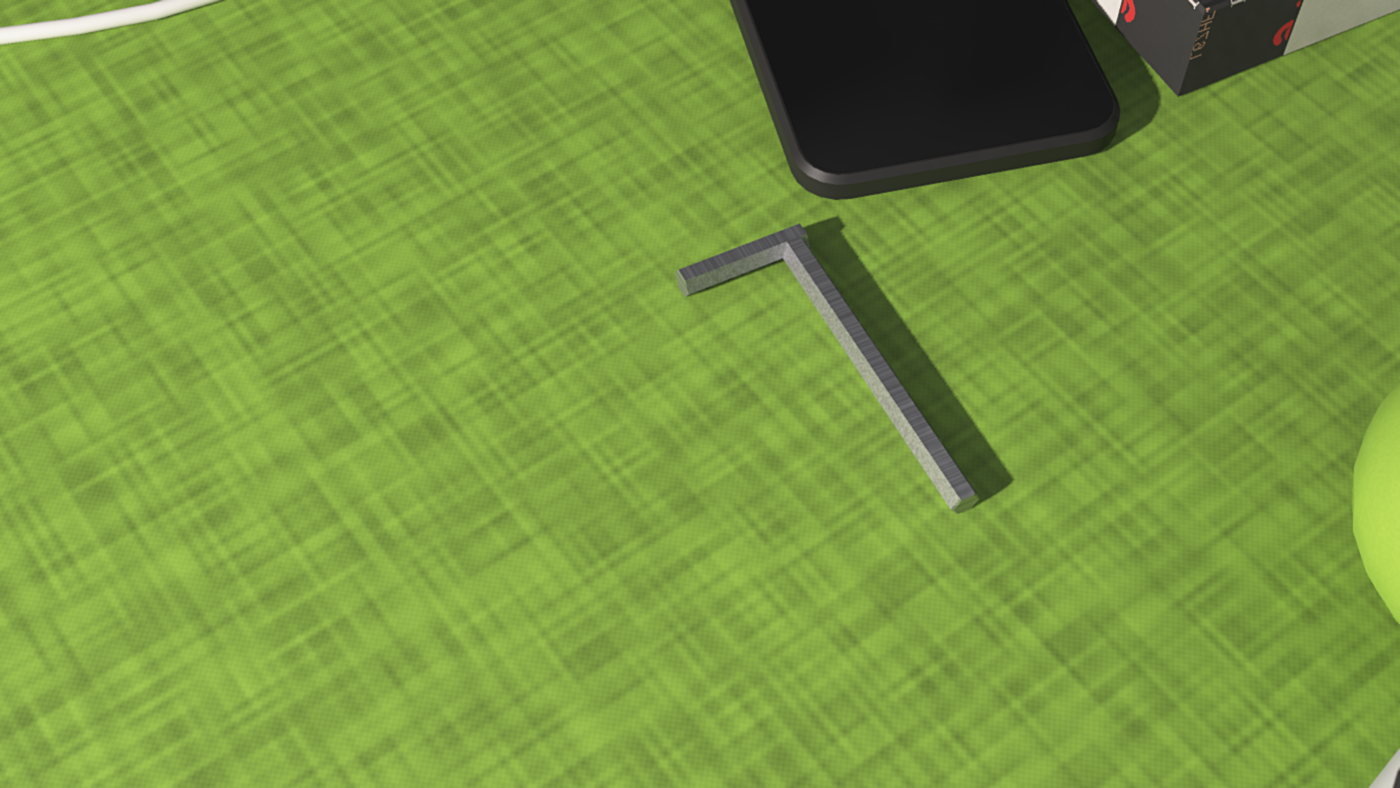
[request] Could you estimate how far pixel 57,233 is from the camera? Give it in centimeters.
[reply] 39.4 centimeters
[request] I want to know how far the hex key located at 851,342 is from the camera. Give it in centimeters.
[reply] 37.2 centimeters
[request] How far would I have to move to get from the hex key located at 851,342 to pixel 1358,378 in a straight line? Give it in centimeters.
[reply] 10.5 centimeters
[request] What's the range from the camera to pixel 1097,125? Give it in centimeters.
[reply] 40.3 centimeters
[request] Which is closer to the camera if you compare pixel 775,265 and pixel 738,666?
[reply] pixel 738,666
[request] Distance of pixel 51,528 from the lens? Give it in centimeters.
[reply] 35.2 centimeters
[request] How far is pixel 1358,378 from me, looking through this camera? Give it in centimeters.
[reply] 37.4 centimeters
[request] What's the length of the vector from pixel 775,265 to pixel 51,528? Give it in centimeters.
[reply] 15.6 centimeters
